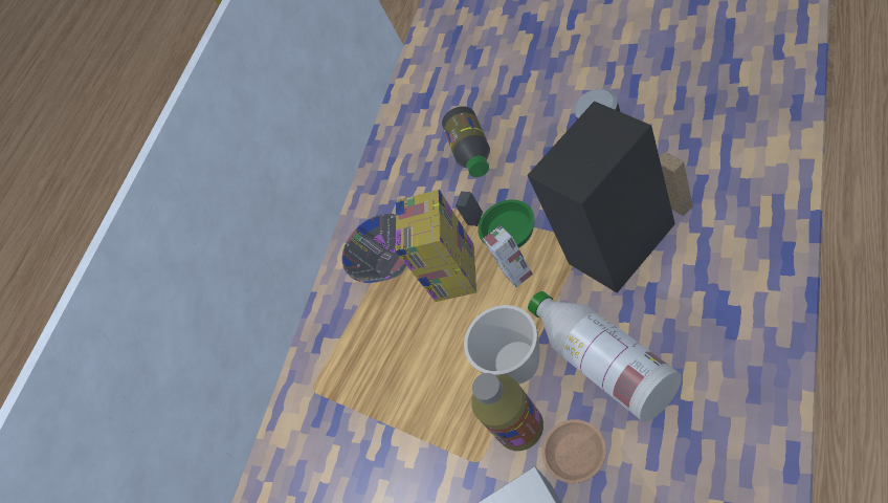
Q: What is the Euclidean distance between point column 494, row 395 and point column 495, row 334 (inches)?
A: 6.0
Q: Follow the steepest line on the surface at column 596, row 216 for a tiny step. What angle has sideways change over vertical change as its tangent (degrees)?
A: 0
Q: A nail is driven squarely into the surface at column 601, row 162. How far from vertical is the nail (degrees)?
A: 0
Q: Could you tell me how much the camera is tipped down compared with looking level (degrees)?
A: 51
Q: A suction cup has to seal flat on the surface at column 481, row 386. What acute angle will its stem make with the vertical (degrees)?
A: 0
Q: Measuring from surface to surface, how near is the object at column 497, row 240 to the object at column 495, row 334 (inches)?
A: 2.4
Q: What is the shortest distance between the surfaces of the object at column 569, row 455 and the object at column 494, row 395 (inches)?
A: 0.4
